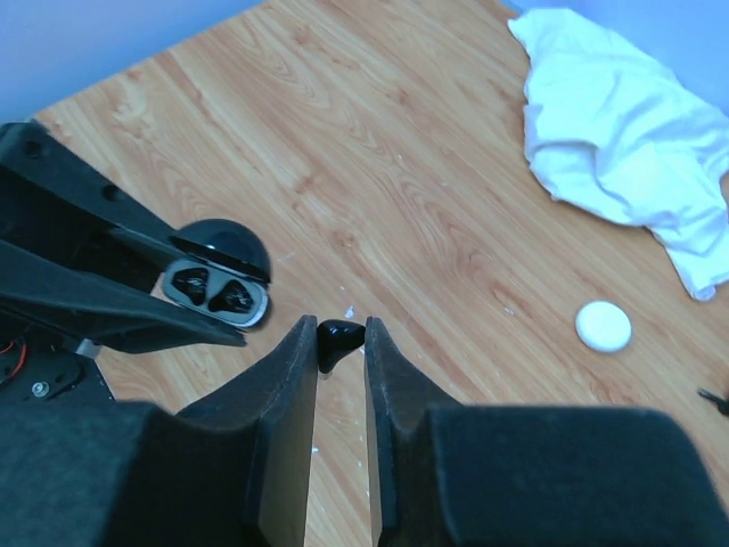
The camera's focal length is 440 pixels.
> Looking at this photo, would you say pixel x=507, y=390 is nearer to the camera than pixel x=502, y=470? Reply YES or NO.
NO
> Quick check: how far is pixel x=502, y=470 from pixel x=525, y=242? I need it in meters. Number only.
0.481
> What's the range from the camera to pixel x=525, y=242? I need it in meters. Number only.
0.479
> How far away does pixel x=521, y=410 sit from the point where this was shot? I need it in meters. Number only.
0.034
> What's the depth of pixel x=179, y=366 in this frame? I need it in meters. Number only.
0.425
